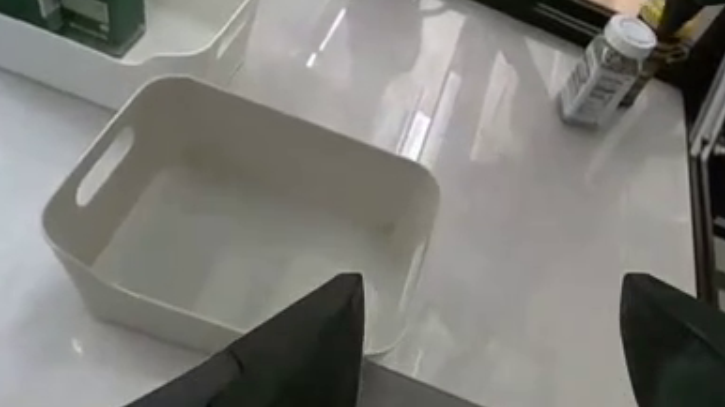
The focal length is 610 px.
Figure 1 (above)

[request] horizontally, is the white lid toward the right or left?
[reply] right
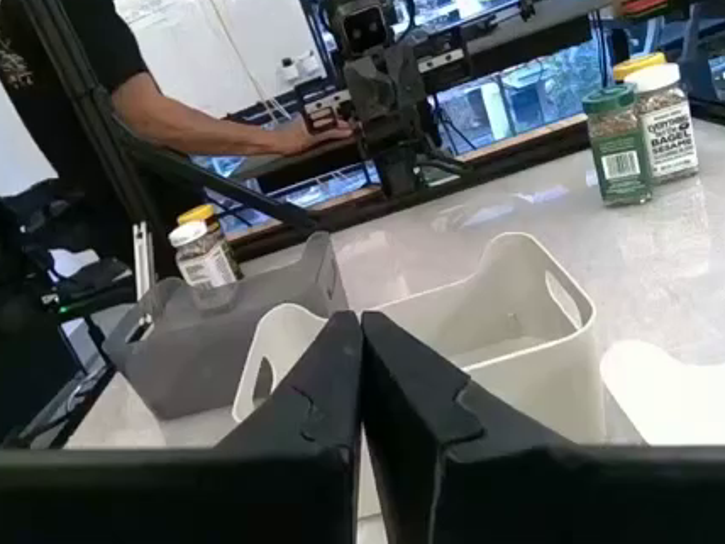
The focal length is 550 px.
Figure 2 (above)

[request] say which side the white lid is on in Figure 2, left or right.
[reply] right
